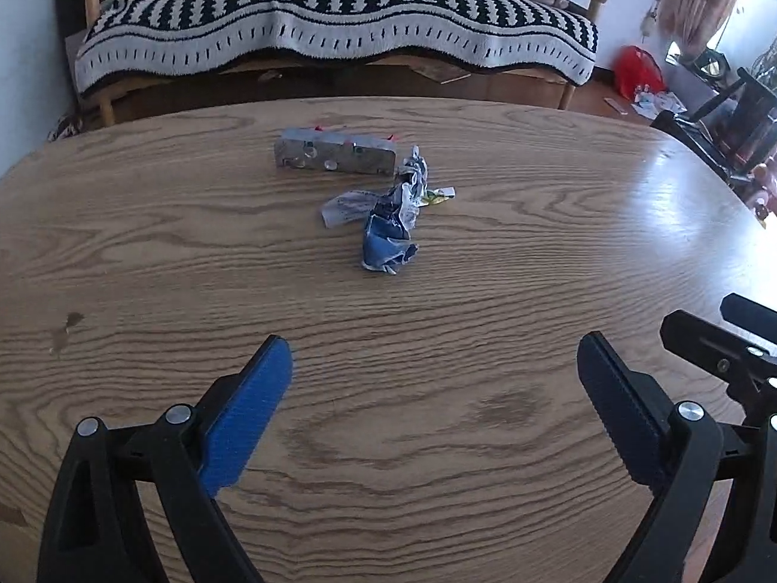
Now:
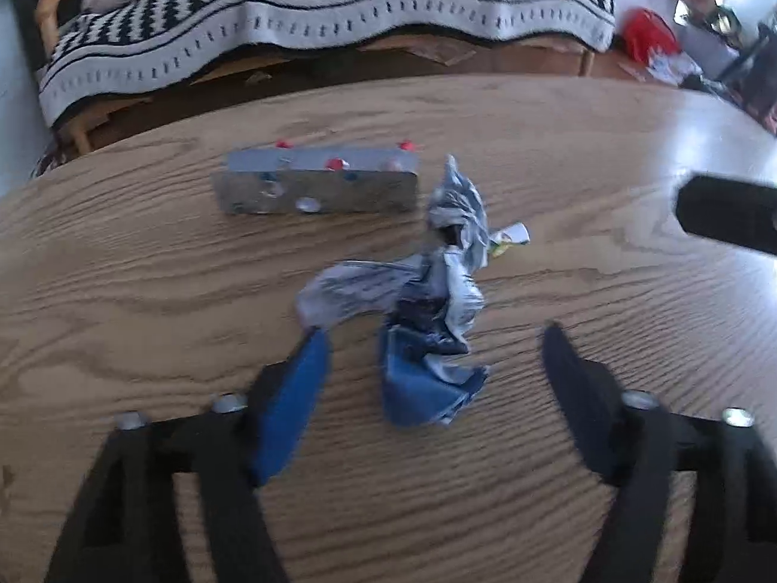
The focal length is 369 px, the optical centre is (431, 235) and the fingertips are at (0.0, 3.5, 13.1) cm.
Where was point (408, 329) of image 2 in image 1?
[379, 216]
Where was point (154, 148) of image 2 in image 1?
[216, 119]
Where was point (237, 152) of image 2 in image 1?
[287, 129]
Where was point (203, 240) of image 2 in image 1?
[261, 178]
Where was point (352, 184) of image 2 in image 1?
[358, 155]
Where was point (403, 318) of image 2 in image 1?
[378, 213]
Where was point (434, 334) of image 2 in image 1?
[392, 220]
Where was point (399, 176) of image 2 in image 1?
[385, 153]
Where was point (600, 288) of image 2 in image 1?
[498, 229]
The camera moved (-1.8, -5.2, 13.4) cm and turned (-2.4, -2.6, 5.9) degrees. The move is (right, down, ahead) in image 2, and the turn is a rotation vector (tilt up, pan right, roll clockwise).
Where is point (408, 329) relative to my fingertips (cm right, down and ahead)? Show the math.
Same point in image 1: (379, 216)
Lens distortion: small
Corrected for the turn = (379, 216) rotated by (2.4, 2.6, -5.9) degrees = (393, 205)
Disparity in y = 205 - 329 = -124 px
Pixels from centre = 205 - 235 = -30 px
Depth = (focal length * move down - pixels from centre * move ahead) / disparity = (369 * (-5.2) - (-30) * 13.4) / (-124) = (-1918.8 - (-402)) / (-124) = -1516.8 / (-124) = 12.2 cm
Right of the camera = (x - centre x) * depth / focal length = (408 - 431) * 12.2 / 369 = -0.8 cm
Down from the camera = (y - centre y) * depth / focal length = (329 - 235) * 12.2 / 369 = 3.1 cm
From the fingertips = (right, down, depth) - fingertips = (-0.8, 3.1, 12.2) - (0.0, 3.5, 13.1) = (-0.8, -0.4, -0.9) cm
Between the fingers? yes
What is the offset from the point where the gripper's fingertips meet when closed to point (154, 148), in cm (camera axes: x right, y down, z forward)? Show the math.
Same point in image 1: (216, 119)
Lens distortion: too large to triangulate
Estimated depth: about 22.8 cm
Right of the camera: about -22.2 cm
Down from the camera: about -7.0 cm
From the fingertips = (right, down, depth) - fingertips = (-22.2, -7.0, 22.8) - (0.0, 3.5, 13.1) = (-22.2, -10.5, 9.7) cm
Between the fingers? no
